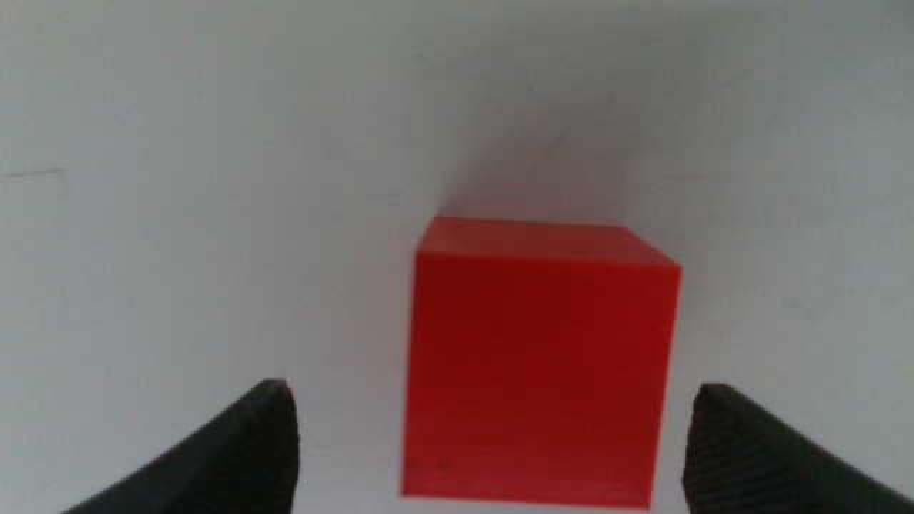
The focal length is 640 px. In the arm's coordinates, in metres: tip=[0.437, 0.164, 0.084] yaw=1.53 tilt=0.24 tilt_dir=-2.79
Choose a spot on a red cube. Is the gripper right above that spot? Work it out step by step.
Red cube: pixel (544, 297)
Where the gripper would land: (495, 406)
Offset right in the picture ≈ 0.009 m
Offset up in the picture ≈ 0.022 m
Picture right, in the arm's axes = (cos(yaw), sin(yaw)) = (cos(1.53), sin(1.53)) = (0.041, 0.999)
Picture up, in the arm's axes = (-sin(yaw), cos(yaw)) = (-0.999, 0.041)
Move = offset right * picture right + offset up * picture up = 0.009 * (0.041, 0.999) + 0.022 * (-0.999, 0.041) = (-0.022, 0.010) m
Goal = tip + move = (0.437, 0.164) + (-0.022, 0.010) = (0.415, 0.174) m
Distance to move = sqrt((-0.022)^2 + 0.010^2) = 0.024 m
Lined up (within 0.02 m)? 0.024 >= 0.02, so no
